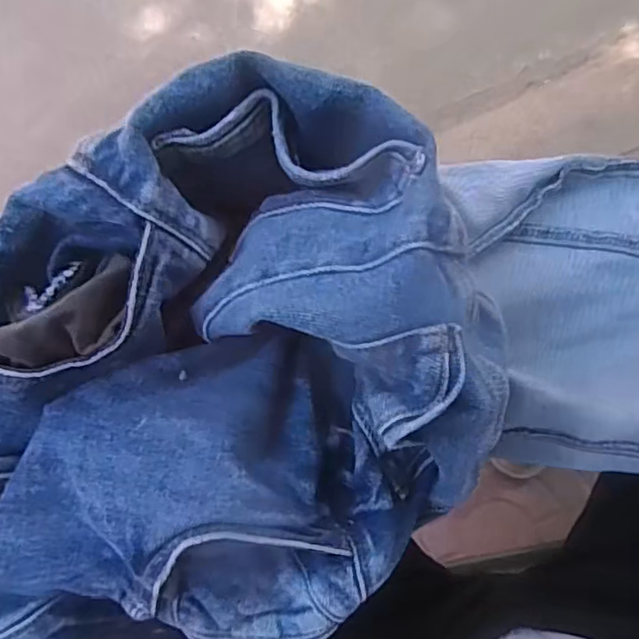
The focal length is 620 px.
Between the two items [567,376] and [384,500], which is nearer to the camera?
[384,500]

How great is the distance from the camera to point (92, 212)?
257mm

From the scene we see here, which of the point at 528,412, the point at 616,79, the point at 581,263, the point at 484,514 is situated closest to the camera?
the point at 528,412

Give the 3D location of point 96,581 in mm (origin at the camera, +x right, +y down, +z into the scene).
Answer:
(-99, 118, 272)

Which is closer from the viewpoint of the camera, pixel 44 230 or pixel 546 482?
pixel 44 230

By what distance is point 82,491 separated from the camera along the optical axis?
26.8 centimetres

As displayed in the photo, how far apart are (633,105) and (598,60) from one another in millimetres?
147

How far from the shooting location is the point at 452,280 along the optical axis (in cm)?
25.6

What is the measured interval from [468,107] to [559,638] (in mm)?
879

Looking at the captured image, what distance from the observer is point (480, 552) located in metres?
0.851

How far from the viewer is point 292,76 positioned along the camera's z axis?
0.261 meters

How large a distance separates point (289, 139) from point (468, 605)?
1.371 feet

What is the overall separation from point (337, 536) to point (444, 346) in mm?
97

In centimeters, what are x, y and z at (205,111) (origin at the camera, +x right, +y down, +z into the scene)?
(-4.6, -8.4, 26.2)

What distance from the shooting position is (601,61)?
1045 millimetres

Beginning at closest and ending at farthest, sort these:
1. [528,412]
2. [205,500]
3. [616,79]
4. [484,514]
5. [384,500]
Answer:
[205,500] < [384,500] < [528,412] < [484,514] < [616,79]

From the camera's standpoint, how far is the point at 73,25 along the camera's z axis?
1.193 m

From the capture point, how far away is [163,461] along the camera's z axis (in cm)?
25.8

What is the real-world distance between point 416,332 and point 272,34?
1.053 meters

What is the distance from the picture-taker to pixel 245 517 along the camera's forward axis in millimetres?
245

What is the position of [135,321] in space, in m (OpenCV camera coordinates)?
(-0.076, 0.002, 0.261)

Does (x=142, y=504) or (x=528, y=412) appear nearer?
(x=142, y=504)

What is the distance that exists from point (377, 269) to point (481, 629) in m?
0.395
